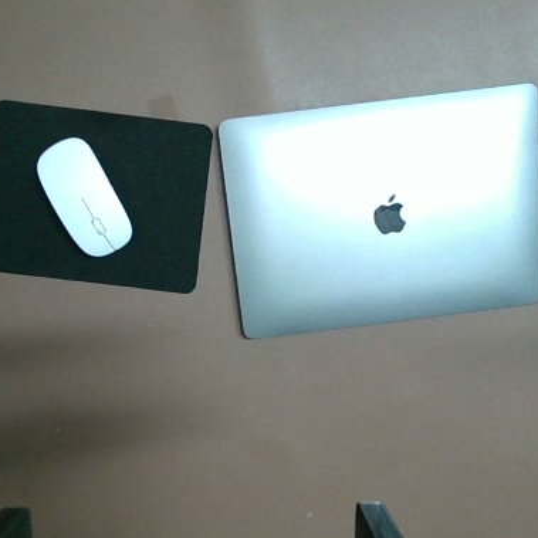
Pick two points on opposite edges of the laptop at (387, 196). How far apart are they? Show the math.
Physical size ≈ 21.0 cm
Edge pixels: (376, 103), (402, 320)
Apparent size = √((402 − 376)² + (320 − 103)²) = 219 px
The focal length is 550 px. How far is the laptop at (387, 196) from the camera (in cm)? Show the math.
Distance from the camera = focal length × physical size / apparent size = 550 × 21.0 / 219 = 52.7 cm
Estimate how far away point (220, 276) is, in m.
0.542
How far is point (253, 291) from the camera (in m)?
0.541
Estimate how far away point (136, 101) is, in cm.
51.4
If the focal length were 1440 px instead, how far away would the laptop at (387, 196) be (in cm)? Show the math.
Distance from the camera = focal length × physical size / apparent size = 1440 × 21.0 / 219 = 138.1 cm
